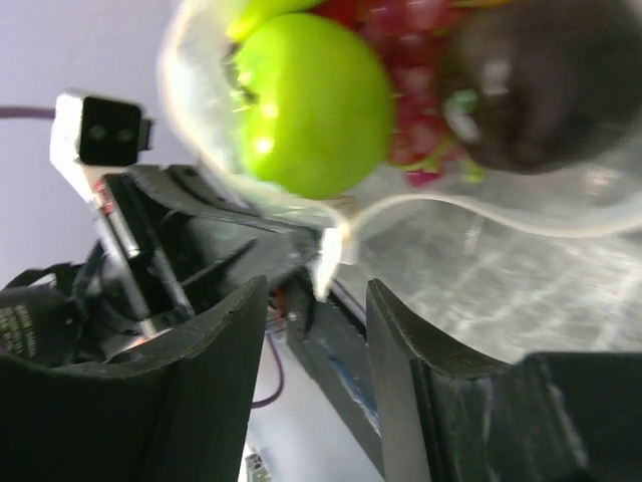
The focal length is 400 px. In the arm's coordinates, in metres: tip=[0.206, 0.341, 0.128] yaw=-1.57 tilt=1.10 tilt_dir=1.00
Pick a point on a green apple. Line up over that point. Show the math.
Green apple: pixel (317, 109)
Where the gripper would land: (511, 232)
Gap right in the image ≈ -0.023 m
Gap up in the image ≈ 0.063 m
Image right, in the arm's axes = (cos(yaw), sin(yaw)) = (cos(-1.57), sin(-1.57)) = (0.001, -1.000)
Image up, in the arm's axes = (-sin(yaw), cos(yaw)) = (1.000, 0.001)
Move = gap right × image right + gap up × image up = -0.023 × (0.001, -1.000) + 0.063 × (1.000, 0.001) = (0.063, 0.023) m
New position = tip + move = (0.206, 0.341) + (0.063, 0.023) = (0.269, 0.364) m
Distance to move = √(0.063² + 0.023²) = 0.067 m
Lined up before moving (within 0.02 m)? 0.067 ≥ 0.02, so no
